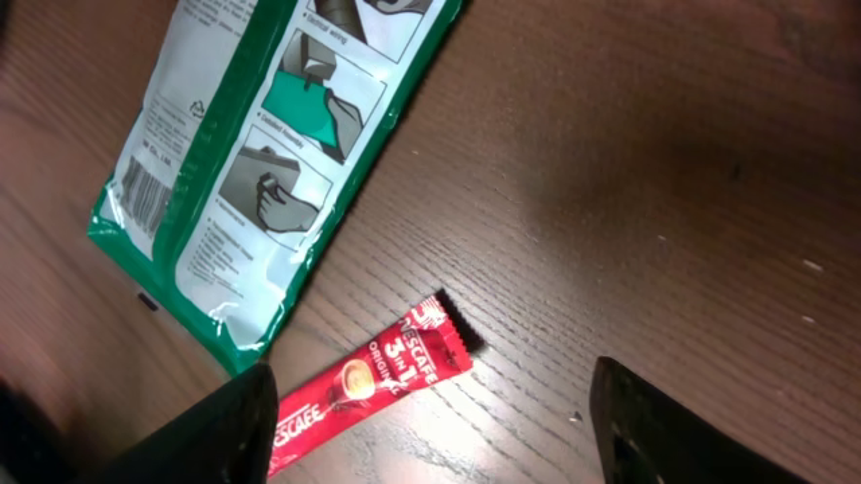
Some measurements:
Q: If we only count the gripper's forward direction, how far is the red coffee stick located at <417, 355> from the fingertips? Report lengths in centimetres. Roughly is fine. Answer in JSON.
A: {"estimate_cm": 7}
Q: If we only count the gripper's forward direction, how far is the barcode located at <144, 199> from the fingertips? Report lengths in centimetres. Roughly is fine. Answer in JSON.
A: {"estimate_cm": 14}
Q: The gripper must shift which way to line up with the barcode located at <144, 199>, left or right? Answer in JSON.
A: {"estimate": "left"}
